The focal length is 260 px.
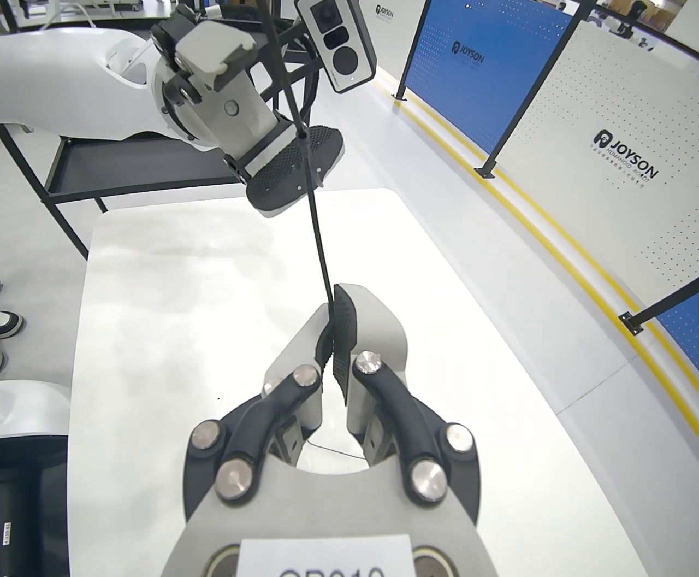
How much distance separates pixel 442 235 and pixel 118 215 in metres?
1.483

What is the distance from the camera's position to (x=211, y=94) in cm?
13.8

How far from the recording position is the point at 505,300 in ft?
4.428

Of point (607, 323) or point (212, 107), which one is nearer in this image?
point (212, 107)

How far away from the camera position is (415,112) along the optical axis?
2.294 metres

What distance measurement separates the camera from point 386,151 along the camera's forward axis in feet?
6.300

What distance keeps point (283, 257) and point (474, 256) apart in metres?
1.375

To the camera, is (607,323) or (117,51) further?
(607,323)

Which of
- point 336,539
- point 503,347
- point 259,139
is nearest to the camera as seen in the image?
point 336,539

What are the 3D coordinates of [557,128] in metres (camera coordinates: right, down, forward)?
(1.284, -0.956, 1.403)

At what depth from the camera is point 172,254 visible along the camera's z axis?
39.9cm

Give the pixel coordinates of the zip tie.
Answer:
[317,230]

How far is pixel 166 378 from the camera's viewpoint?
12.06 inches

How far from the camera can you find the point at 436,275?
0.480 m

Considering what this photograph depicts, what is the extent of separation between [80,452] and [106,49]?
1.208ft

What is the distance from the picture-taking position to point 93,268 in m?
0.364

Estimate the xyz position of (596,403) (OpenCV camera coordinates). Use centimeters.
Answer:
(120.3, 50.2, 114.7)

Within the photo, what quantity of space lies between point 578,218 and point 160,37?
2033 millimetres
